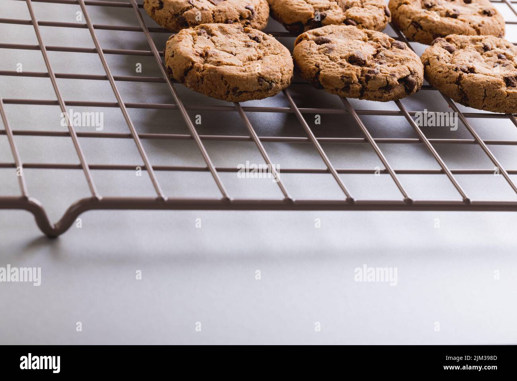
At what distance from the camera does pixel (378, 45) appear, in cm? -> about 43.4 cm
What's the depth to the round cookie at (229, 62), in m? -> about 0.401 m
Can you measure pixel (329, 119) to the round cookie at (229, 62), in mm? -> about 56 mm
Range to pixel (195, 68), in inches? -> about 15.6 in
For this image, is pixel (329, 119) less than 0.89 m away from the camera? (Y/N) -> Y
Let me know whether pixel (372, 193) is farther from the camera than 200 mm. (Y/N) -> Y
